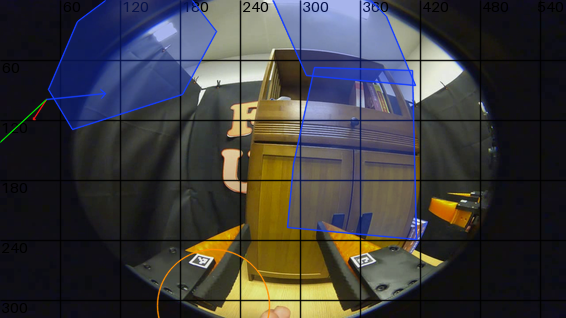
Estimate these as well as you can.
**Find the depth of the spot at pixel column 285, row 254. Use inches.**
13.7

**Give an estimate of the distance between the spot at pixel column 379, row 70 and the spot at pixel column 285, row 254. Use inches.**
43.0

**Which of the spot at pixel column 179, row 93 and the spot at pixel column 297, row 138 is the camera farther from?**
spot at pixel column 179, row 93

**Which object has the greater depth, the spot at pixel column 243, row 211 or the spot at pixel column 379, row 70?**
spot at pixel column 243, row 211

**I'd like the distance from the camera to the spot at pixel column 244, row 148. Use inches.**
37.6

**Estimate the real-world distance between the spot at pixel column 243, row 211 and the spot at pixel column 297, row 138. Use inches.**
31.5

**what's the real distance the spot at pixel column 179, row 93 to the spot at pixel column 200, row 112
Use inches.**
11.1

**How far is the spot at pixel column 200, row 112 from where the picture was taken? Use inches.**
38.8

